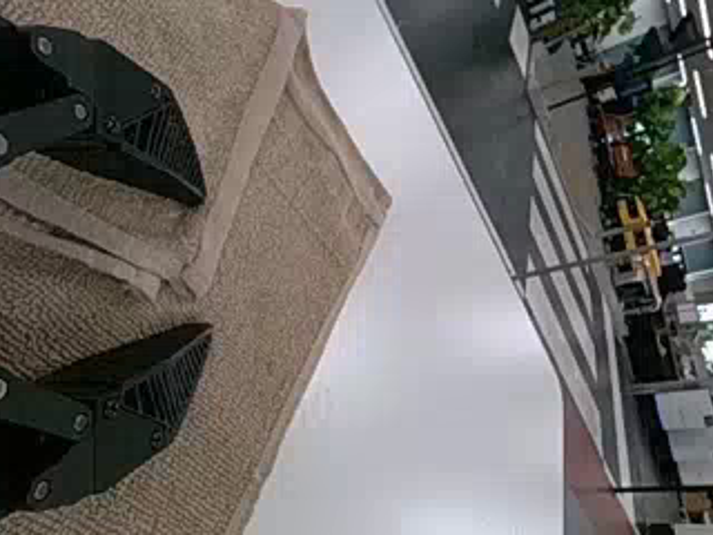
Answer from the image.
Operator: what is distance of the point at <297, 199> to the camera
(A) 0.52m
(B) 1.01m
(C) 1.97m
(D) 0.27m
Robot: D
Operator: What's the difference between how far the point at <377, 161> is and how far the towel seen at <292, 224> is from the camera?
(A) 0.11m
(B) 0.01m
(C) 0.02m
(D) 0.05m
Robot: A
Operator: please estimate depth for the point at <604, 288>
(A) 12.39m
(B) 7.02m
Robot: B
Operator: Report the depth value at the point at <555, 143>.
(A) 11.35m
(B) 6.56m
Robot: B
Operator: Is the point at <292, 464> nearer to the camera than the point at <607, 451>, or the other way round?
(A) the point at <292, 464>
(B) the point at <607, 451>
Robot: A
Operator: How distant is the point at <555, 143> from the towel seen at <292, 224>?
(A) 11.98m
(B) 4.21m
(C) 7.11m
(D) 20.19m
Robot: C
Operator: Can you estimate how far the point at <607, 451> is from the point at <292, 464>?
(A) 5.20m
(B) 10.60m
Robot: A
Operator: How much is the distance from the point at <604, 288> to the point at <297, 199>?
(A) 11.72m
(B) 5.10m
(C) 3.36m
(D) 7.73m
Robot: D
